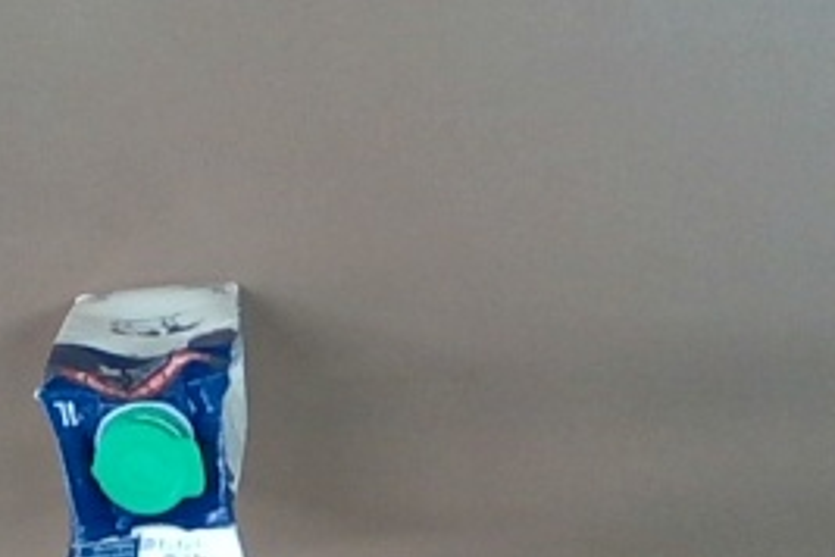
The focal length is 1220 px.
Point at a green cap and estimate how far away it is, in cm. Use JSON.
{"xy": [145, 461], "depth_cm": 37.1}
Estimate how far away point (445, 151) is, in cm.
54.3
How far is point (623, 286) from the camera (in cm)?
55.9
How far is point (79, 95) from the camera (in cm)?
53.4
